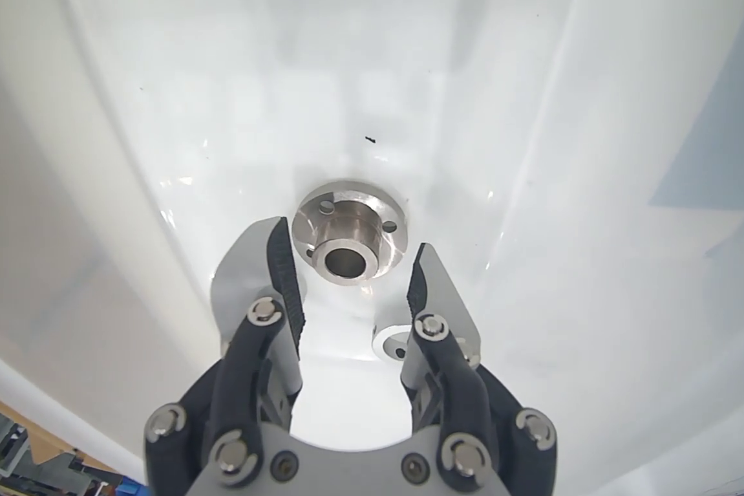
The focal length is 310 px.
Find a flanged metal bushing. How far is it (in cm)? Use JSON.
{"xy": [349, 238], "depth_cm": 12.9}
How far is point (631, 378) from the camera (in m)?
0.22
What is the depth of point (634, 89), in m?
0.10
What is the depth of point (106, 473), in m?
2.71
